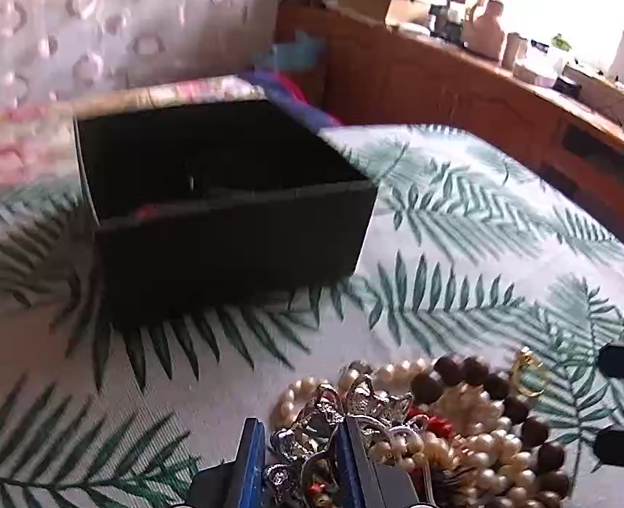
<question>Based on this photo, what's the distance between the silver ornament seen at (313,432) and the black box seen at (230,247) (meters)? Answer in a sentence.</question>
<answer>The segment joining the silver ornament seen at (313,432) and the black box seen at (230,247) has a length of 0.089 m.</answer>
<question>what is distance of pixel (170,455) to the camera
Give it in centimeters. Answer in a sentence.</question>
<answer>From the viewpoint of this photo, pixel (170,455) is 14.3 cm away.</answer>
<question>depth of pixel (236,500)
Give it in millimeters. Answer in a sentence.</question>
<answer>From the viewpoint of this photo, pixel (236,500) is 79 mm away.</answer>
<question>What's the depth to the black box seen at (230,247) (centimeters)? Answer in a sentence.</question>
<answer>The black box seen at (230,247) has a depth from the camera of 18.5 cm.</answer>
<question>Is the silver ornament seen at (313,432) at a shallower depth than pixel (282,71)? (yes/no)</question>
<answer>Yes.</answer>
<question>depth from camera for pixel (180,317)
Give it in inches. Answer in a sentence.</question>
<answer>In this image, the depth of pixel (180,317) is roughly 7.7 in.</answer>
